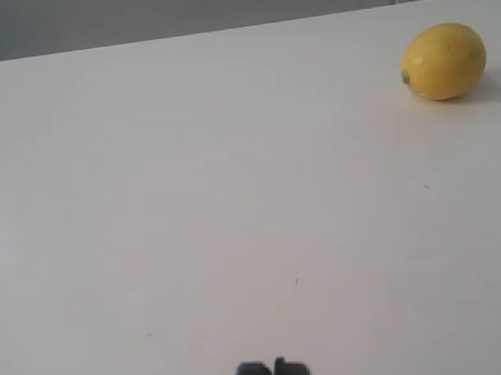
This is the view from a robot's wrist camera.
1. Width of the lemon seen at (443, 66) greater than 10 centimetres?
no
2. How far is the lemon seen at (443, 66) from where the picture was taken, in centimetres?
46.3 centimetres
